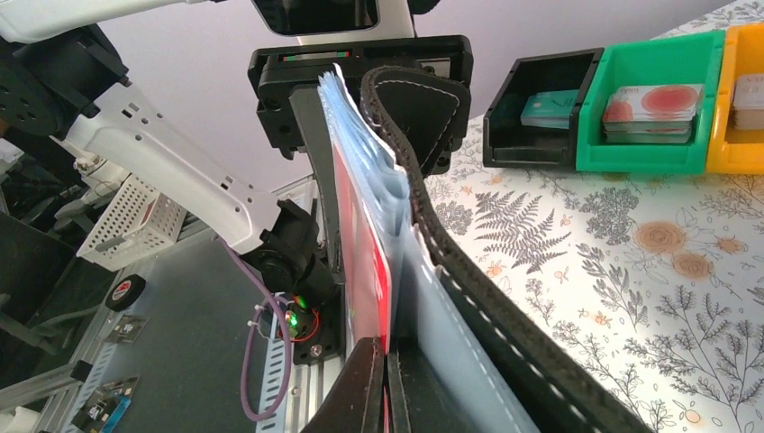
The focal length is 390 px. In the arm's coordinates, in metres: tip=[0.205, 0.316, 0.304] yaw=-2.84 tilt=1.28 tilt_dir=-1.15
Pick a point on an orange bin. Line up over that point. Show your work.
Orange bin: at (736, 146)
Spot straight below the gripper: (391, 357)
Gap right in the picture ~ 0.260 m
Gap up in the picture ~ 0.277 m
Picture right, in the arm's axes = (cos(yaw), sin(yaw)) = (cos(-2.84), sin(-2.84)) = (-0.955, -0.297)
Picture up, in the arm's axes = (-sin(yaw), cos(yaw)) = (0.297, -0.955)
Move = gap right * picture right + gap up * picture up = 0.260 * (-0.955, -0.297) + 0.277 * (0.297, -0.955) = (-0.166, -0.342) m
Target = tip + move = (0.205, 0.316) + (-0.166, -0.342) = (0.039, -0.026) m
Distance to move = sqrt((-0.166)**2 + (-0.342)**2) = 0.380 m
Lined up before moving (within 0.02 m)? 0.380 >= 0.02, so no
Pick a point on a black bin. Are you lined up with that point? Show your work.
Black bin: at (545, 152)
Spot straight below the gripper: (391, 357)
Gap right in the picture ~ 0.105 m
Gap up in the picture ~ 0.363 m
Picture right, in the arm's axes = (cos(yaw), sin(yaw)) = (cos(-2.84), sin(-2.84)) = (-0.955, -0.297)
Picture up, in the arm's axes = (-sin(yaw), cos(yaw)) = (0.297, -0.955)
Move = gap right * picture right + gap up * picture up = 0.105 * (-0.955, -0.297) + 0.363 * (0.297, -0.955) = (0.008, -0.378) m
Target = tip + move = (0.205, 0.316) + (0.008, -0.378) = (0.213, -0.062) m
Distance to move = sqrt(0.008**2 + (-0.378)**2) = 0.378 m
Lined up (within 0.02 m)? 0.378 >= 0.02, so no
